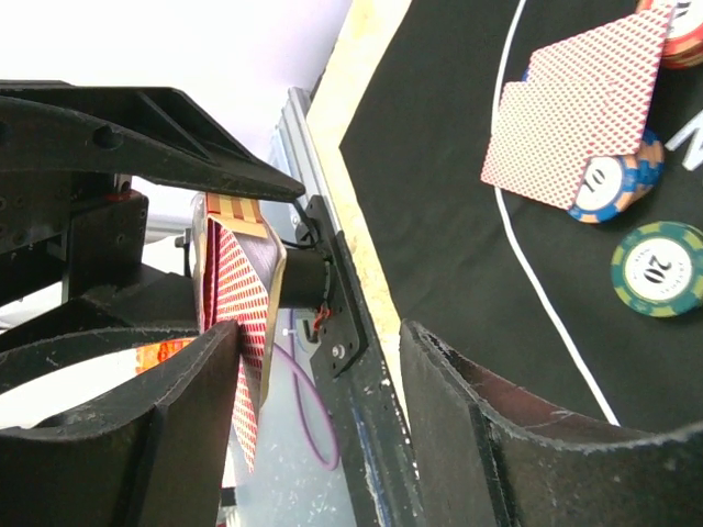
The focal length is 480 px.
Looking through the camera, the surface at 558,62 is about 26.4 centimetres away.
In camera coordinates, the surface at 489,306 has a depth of 31.1 centimetres.
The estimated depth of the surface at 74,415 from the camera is 7.3 centimetres.
